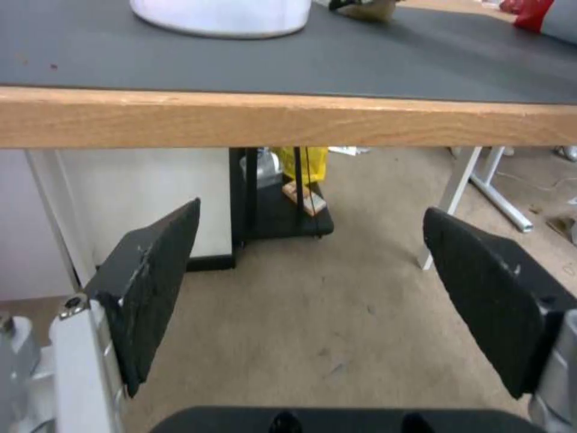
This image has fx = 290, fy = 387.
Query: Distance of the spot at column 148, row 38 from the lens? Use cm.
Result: 24.6 centimeters
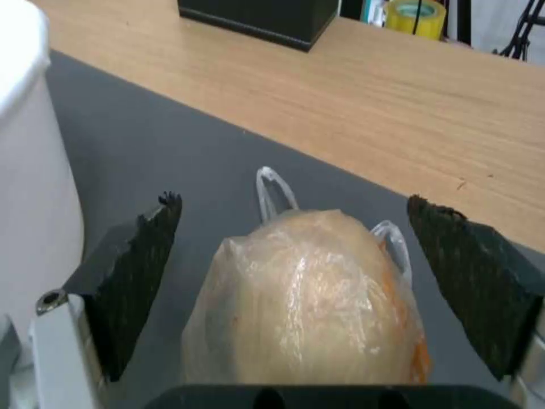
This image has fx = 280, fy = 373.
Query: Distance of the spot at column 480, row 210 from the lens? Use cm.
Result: 19.0 centimeters
